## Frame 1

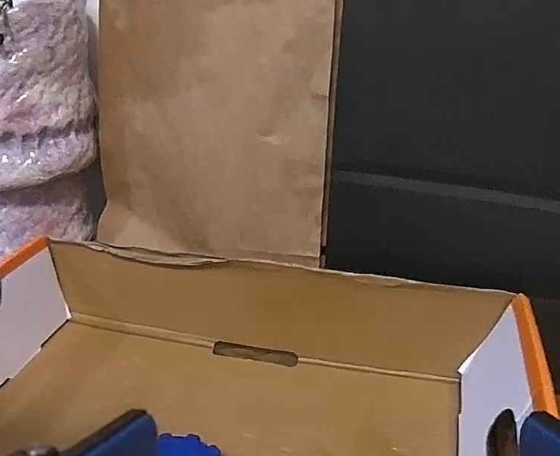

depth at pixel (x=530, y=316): 28.0 cm
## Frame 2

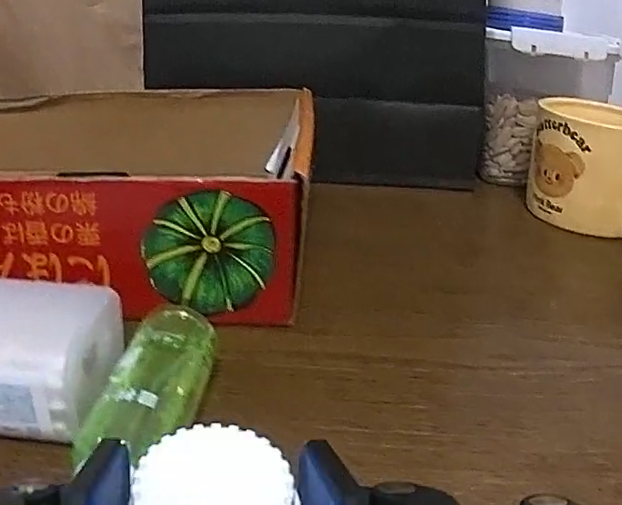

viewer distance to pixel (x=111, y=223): 29.6 cm
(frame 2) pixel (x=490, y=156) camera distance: 53.5 cm
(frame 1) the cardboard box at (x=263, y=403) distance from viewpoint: 32.6 cm
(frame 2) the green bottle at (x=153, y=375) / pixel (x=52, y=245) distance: 11.0 cm
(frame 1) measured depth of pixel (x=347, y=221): 34.0 cm
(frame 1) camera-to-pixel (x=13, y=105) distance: 39.3 cm
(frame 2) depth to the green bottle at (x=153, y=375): 22.4 cm
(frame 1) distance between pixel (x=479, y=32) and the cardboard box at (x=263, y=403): 25.0 cm
